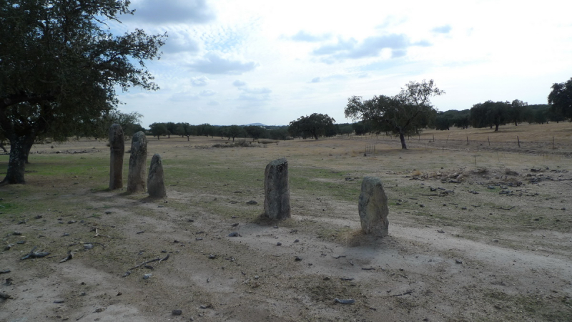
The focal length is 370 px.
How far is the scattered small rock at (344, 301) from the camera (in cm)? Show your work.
Opposite edges: (334, 301), (354, 302)
True size ~ 29.4 cm
Apparent size = sqrt((354 - 334)**2 + (302 - 301)**2) = 20 px
Depth = focal length * true size / apparent size = 370 * 29.4 / 20 = 543.9 cm
